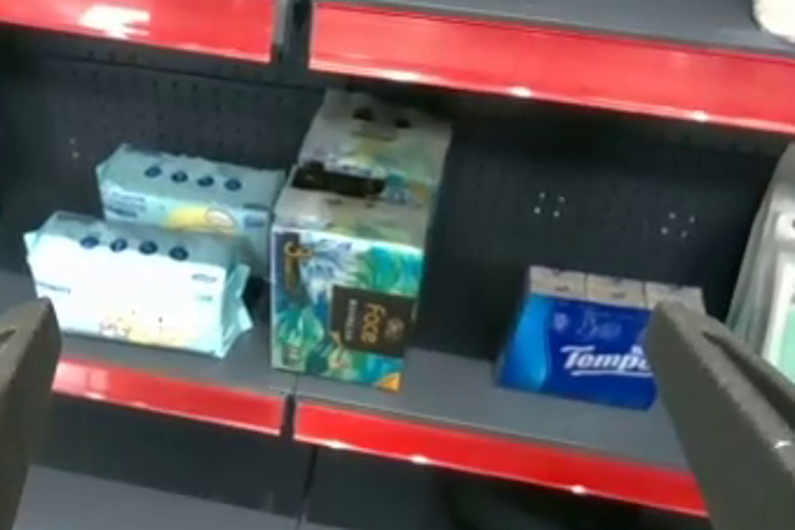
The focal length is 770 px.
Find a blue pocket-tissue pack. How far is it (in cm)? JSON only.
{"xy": [141, 284], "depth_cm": 72.6}
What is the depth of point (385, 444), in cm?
74.7
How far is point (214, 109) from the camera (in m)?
0.84
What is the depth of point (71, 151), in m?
0.91
